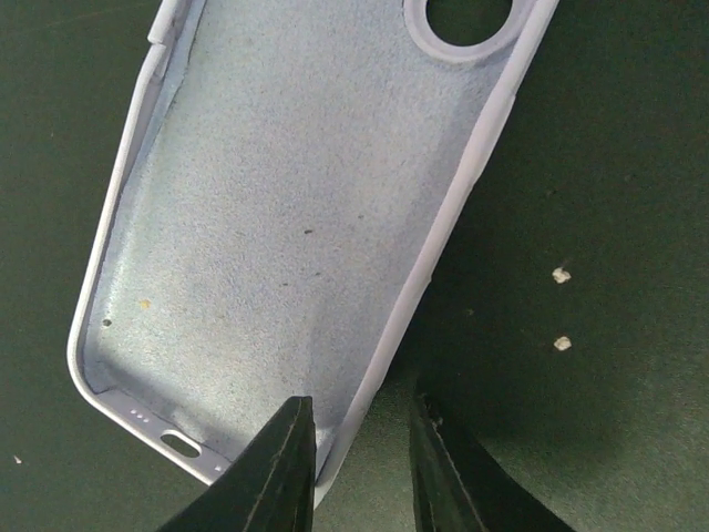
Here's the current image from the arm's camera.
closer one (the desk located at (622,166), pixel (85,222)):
desk located at (622,166)
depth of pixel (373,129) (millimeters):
94
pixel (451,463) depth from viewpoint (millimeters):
63
